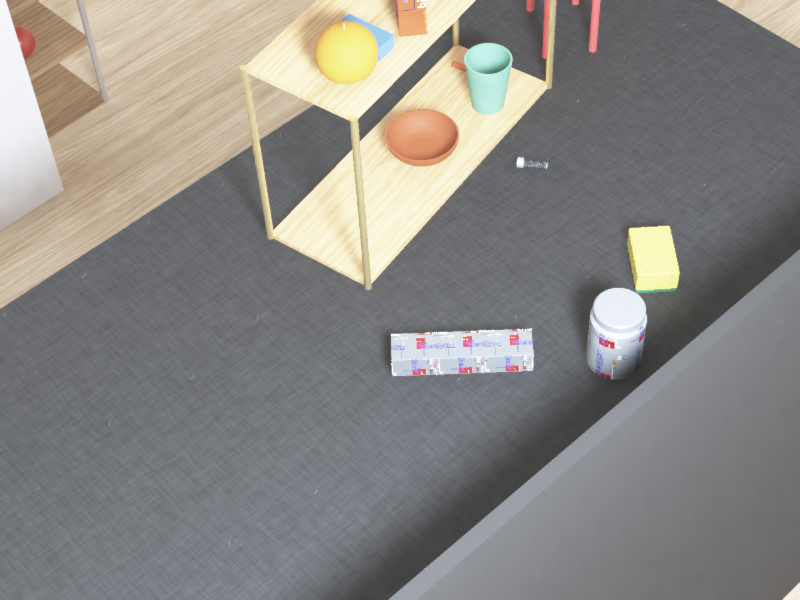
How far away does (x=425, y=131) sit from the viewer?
2265 millimetres

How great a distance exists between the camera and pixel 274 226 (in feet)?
7.127

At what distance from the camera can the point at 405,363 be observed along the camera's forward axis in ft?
6.467

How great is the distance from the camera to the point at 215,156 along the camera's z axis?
141.34 inches

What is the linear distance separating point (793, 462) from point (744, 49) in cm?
65.3

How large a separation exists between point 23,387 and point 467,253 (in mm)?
639

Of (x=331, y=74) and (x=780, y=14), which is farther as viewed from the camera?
(x=780, y=14)

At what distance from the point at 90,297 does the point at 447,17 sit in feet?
2.077

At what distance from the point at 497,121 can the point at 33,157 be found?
4.889ft

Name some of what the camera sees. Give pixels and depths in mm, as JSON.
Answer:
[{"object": "bowl", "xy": [422, 137], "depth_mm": 2260}, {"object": "box", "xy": [462, 352], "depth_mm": 1969}]

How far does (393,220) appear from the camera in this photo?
2.161m

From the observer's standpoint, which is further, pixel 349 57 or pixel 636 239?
pixel 636 239

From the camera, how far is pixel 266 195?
2.087 metres

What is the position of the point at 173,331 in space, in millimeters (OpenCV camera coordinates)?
(-311, 43, 2056)

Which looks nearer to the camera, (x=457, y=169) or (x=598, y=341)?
(x=598, y=341)

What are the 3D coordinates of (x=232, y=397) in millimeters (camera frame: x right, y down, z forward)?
(-222, 129, 1982)

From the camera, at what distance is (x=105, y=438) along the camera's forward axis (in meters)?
1.948

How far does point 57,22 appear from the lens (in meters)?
3.609
